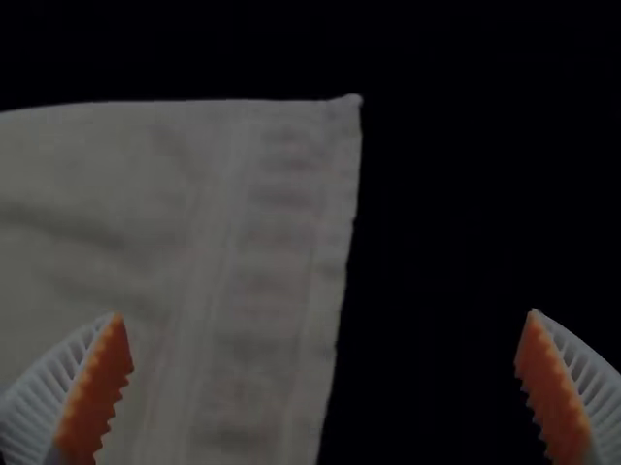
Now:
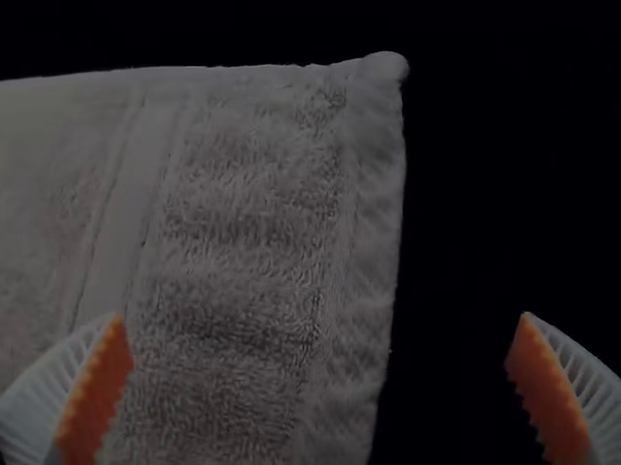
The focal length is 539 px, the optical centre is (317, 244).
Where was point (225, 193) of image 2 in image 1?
[280, 154]
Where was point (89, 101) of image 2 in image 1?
[198, 115]
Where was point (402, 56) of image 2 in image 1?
[359, 96]
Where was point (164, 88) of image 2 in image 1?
[242, 110]
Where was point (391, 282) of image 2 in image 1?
[354, 183]
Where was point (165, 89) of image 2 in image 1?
[243, 111]
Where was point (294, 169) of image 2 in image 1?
[311, 143]
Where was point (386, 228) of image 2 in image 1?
[351, 164]
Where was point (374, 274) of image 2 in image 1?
[346, 181]
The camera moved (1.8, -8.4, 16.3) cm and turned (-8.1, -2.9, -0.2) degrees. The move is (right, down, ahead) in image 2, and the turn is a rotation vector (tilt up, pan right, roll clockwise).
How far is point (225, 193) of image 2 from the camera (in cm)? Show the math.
In image 1: (280, 154)
Lens distortion: small
With the camera's turn undone = (280, 154) rotated by (8.1, 2.9, 0.2) degrees = (307, 73)
Disparity in y = 73 − 193 = -120 px
Pixels from centre = 73 − 244 = -171 px
Depth = (focal length × move down − pixels from centre × move ahead) ÷ disparity = (539 × (-8.4) − (-171) × 16.3) ÷ (-120) = (-4527.6 − (-2787.3)) ÷ (-120) = -1740.3 ÷ (-120) = 14.5 cm
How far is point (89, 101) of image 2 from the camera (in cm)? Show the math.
In image 1: (198, 115)
Lens distortion: too large to triangulate
Depth by eye ≈ 16.7 cm
